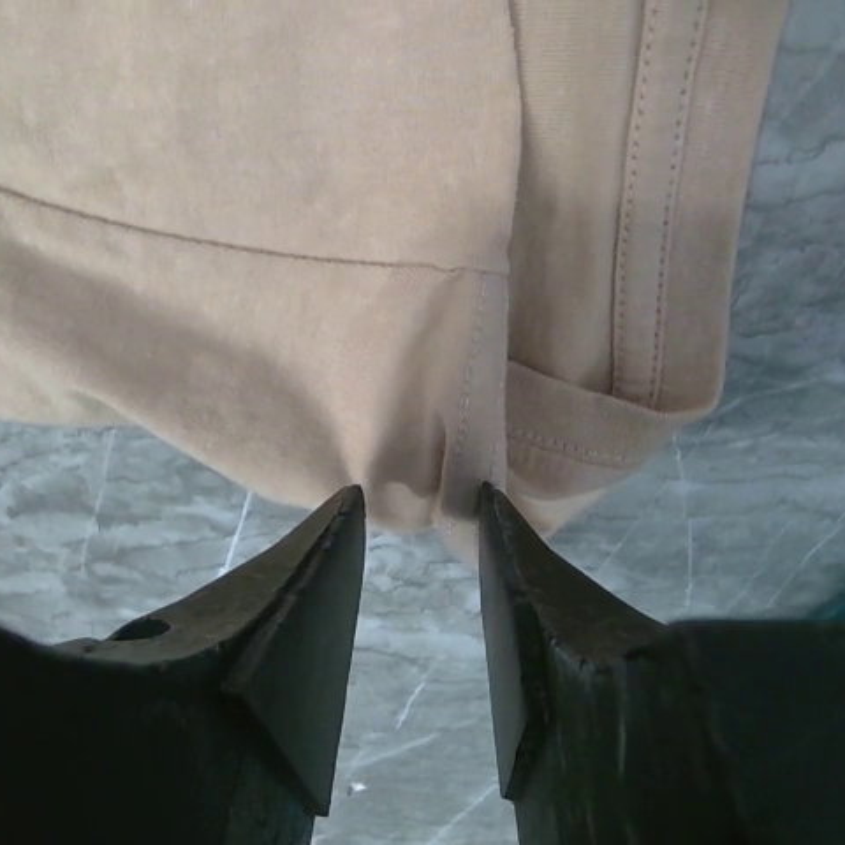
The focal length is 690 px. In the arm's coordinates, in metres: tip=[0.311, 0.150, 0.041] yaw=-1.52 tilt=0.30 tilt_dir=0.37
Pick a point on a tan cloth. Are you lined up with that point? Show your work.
Tan cloth: at (396, 247)
Going straight down, the gripper lands at: (424, 478)
Offset right in the image: about -0.007 m
Offset up in the image: about 0.048 m
Image right, in the arm's axes = (cos(yaw), sin(yaw)) = (cos(-1.52), sin(-1.52)) = (0.051, -0.999)
Image up, in the arm's axes = (-sin(yaw), cos(yaw)) = (0.999, 0.051)
Move = offset right * image right + offset up * image up = -0.007 * (0.051, -0.999) + 0.048 * (0.999, 0.051) = (0.048, 0.009) m
Goal = tip + move = (0.311, 0.150) + (0.048, 0.009) = (0.359, 0.159) m
Distance to move = sqrt(0.048^2 + 0.009^2) = 0.049 m
Lined up (within 0.02 m)? 0.049 >= 0.02, so no
